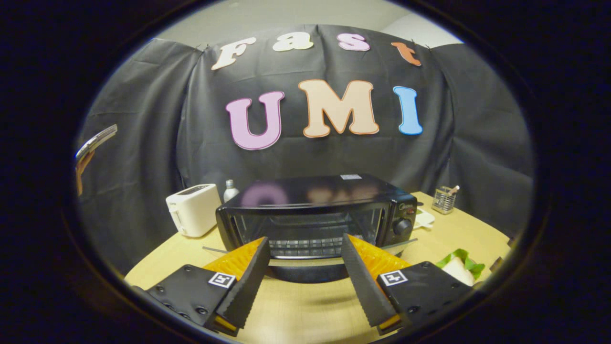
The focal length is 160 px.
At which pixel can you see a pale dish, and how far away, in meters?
(424,219), 0.423 meters

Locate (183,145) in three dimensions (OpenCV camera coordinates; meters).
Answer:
(-0.705, -0.214, 0.643)

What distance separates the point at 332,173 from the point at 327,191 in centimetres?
44.4

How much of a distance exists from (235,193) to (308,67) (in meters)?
0.734

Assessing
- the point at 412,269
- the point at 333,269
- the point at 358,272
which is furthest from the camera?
the point at 333,269

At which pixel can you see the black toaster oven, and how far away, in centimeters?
(315, 191), 28.3 centimeters

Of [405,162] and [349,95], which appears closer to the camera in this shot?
[349,95]

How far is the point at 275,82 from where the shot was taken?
60.7 centimetres

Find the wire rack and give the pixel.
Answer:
(306, 241)

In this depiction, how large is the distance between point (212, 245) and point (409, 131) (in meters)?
0.996

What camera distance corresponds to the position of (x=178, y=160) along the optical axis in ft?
2.129

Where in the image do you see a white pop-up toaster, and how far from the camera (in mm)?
(193, 209), 376 mm

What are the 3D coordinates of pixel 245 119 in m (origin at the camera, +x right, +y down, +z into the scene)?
(-0.309, -0.326, 0.665)

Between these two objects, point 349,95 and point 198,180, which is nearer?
point 349,95

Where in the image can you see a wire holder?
[444, 198]

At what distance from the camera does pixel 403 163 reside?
2.298 feet

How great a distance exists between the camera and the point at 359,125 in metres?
0.649

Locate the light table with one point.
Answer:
[306,310]

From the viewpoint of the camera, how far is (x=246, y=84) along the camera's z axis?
2.006 feet

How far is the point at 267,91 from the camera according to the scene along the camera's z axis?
62.0 centimetres

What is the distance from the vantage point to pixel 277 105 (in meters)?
0.634

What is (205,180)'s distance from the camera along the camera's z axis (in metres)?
0.714

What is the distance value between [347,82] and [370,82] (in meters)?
0.124
